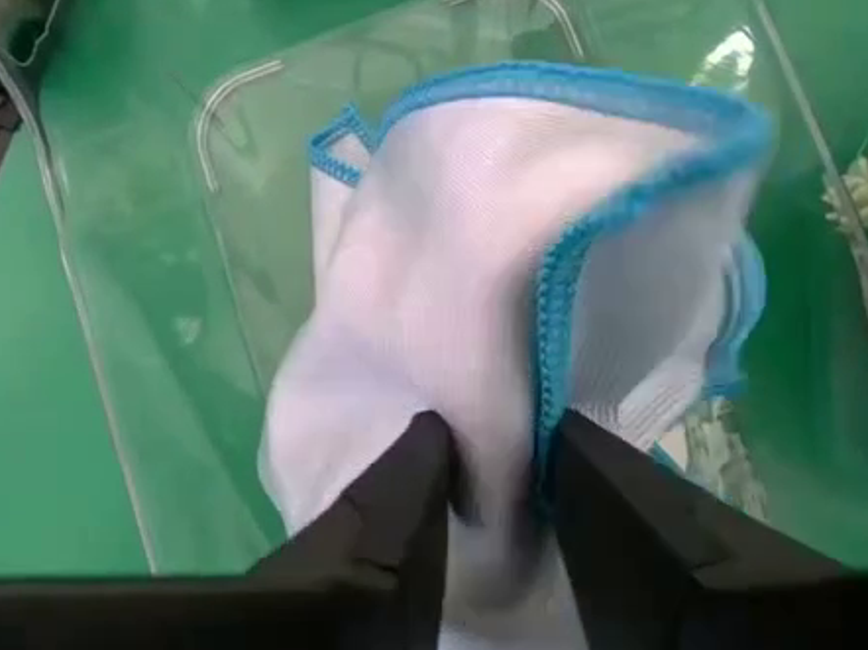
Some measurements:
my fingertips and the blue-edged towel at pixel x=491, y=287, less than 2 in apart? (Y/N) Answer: Y
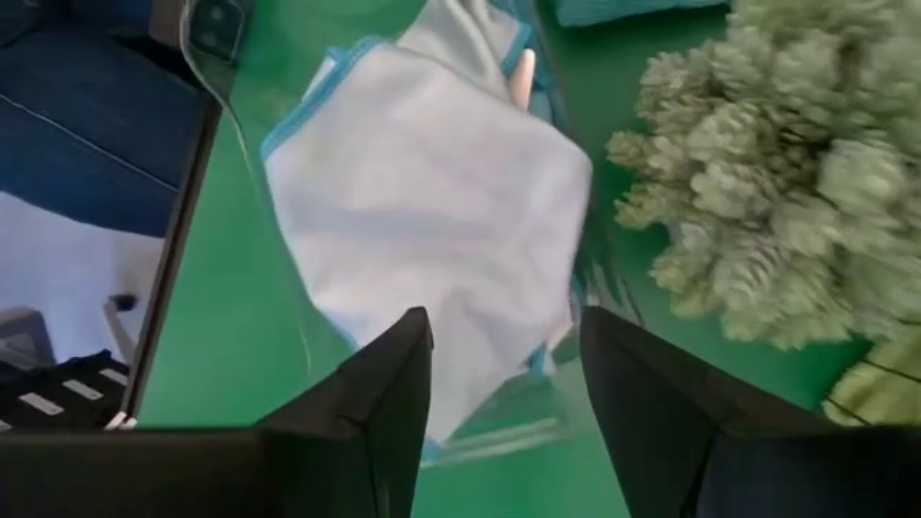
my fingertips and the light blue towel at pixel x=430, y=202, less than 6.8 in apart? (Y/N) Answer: Y
